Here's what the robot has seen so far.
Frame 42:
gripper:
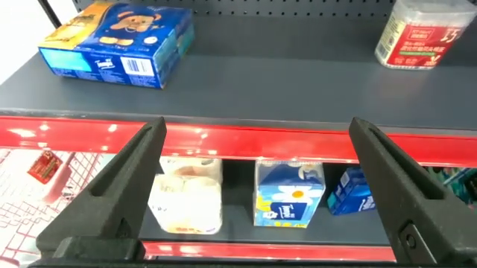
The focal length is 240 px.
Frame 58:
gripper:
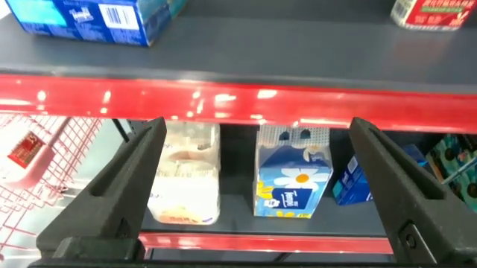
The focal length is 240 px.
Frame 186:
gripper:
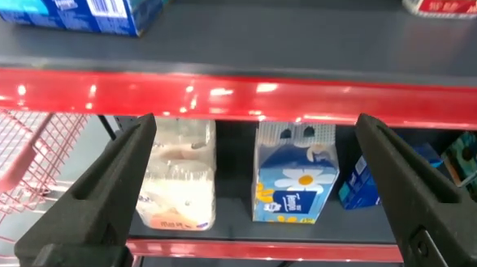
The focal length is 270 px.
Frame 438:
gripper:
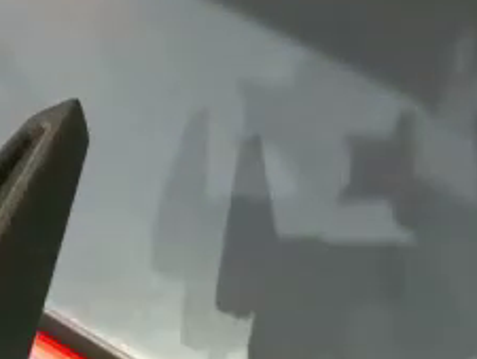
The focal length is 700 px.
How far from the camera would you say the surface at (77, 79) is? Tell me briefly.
Estimated at 28.4 cm.
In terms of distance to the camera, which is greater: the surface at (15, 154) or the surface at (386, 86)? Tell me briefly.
Looks like the surface at (386, 86).
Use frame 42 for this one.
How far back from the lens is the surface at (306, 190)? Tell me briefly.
Estimated at 49.4 cm.
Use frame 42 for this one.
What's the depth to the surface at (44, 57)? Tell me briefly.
Close to 32.1 cm.
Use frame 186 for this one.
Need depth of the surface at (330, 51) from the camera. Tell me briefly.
Somewhere near 27.3 cm.
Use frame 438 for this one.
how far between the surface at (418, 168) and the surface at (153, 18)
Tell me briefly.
Estimated: 12.3 cm.
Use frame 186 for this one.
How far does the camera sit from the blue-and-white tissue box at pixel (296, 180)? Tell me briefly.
Close to 46.2 cm.
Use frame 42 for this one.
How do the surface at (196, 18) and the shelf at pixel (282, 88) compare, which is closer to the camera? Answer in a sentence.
The nearer one is the shelf at pixel (282, 88).
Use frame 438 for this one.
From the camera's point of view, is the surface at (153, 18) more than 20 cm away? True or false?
true
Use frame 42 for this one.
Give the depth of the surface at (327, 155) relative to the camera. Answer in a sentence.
It's 28.9 cm away.
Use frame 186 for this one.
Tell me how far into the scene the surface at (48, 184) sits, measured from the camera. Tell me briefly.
About 52.3 cm.
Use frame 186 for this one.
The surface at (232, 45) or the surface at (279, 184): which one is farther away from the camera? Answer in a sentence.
My answer is the surface at (279, 184).
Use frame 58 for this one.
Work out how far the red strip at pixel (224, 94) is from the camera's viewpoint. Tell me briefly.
Depth: 23.9 cm.
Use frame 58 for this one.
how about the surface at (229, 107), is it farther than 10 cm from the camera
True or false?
true
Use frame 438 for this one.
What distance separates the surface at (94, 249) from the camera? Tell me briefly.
26.3 cm from the camera.
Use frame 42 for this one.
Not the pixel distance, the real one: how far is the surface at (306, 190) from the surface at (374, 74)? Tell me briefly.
24.9 cm
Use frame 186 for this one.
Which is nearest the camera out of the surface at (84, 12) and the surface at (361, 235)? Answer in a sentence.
It's the surface at (84, 12).
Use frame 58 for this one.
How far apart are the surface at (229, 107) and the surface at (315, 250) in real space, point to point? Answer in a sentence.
I'd say 47.8 cm.
